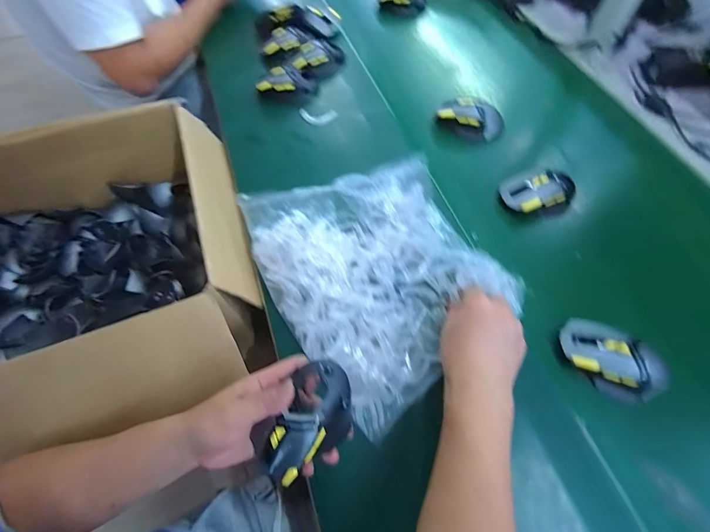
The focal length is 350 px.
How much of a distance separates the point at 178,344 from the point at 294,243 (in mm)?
188

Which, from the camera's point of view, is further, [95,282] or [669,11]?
[669,11]

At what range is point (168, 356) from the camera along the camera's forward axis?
0.398m

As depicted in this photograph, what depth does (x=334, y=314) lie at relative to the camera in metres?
0.441

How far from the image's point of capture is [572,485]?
0.380 meters

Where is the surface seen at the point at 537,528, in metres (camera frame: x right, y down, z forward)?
(0.181, 0.262, 0.350)

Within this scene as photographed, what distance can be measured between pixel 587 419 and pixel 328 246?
1.282ft

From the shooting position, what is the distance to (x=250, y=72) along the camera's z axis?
0.699 metres

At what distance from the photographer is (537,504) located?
1.189 ft

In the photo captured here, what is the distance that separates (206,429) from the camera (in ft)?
1.034

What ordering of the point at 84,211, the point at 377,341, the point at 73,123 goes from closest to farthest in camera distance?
the point at 377,341, the point at 73,123, the point at 84,211

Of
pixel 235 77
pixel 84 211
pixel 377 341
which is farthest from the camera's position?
pixel 235 77

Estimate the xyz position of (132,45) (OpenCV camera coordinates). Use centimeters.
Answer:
(-42.9, -42.6, 67.9)

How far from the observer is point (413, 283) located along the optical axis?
0.470 m

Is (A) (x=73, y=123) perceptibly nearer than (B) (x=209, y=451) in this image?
No

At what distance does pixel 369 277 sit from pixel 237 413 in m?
0.234

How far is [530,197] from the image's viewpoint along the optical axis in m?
0.516

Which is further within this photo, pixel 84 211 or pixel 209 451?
pixel 84 211

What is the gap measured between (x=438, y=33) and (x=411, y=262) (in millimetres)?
737

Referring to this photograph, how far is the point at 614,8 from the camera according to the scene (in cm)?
71.2

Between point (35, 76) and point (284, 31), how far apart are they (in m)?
2.287

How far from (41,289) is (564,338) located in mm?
736

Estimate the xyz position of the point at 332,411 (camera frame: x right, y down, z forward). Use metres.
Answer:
(-0.020, 0.127, 0.309)
